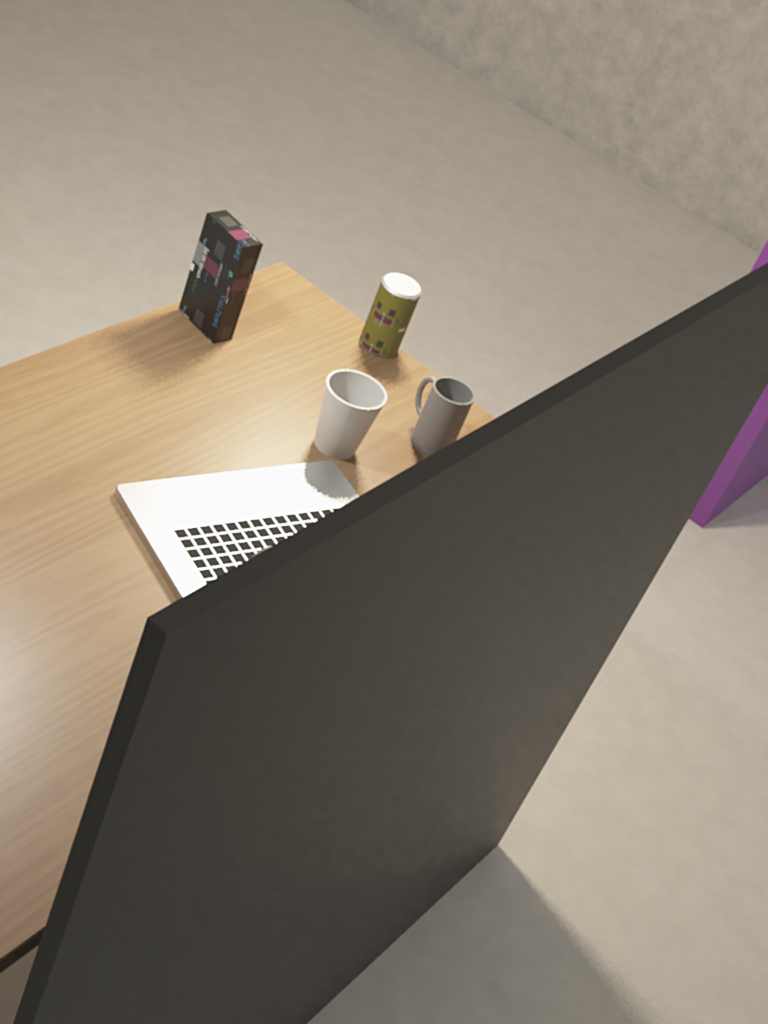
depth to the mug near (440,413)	7.9 feet
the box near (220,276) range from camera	8.0 feet
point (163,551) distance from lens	6.8 feet
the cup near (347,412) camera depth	7.6 feet
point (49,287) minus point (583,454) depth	6.7 feet
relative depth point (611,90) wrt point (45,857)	11.7 feet
